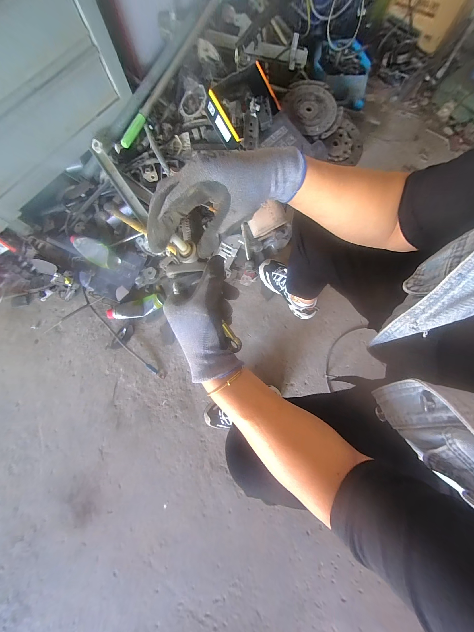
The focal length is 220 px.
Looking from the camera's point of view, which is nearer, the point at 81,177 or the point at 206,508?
the point at 206,508

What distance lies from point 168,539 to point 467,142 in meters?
1.88

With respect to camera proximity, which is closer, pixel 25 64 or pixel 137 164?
pixel 25 64

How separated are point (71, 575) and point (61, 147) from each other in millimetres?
1346

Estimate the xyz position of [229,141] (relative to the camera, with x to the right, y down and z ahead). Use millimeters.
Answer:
(-28, -618, 769)

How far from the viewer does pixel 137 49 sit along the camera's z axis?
0.75m

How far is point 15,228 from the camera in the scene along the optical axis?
765mm

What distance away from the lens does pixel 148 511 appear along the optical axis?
694mm

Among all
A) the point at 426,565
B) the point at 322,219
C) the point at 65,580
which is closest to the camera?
the point at 426,565

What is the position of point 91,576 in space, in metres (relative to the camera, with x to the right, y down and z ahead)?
(-0.440, 0.786, 0.655)

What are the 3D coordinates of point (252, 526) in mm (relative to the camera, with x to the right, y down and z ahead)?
(50, 673, 694)

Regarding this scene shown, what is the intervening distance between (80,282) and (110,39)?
74.0cm

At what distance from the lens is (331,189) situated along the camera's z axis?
0.847 ft

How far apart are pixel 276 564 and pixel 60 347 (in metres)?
1.02

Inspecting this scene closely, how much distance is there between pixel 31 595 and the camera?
64.7 cm

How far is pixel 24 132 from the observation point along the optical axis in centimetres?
63.1

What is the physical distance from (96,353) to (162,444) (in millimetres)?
400

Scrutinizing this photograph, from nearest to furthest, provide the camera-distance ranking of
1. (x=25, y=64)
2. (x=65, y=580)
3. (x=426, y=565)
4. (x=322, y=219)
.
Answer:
(x=426, y=565) < (x=322, y=219) < (x=25, y=64) < (x=65, y=580)

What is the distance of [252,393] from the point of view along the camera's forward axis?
24.3 cm

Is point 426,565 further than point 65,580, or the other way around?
point 65,580

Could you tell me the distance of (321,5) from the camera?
821 mm

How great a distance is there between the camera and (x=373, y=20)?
959 mm

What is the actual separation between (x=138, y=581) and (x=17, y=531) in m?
0.41
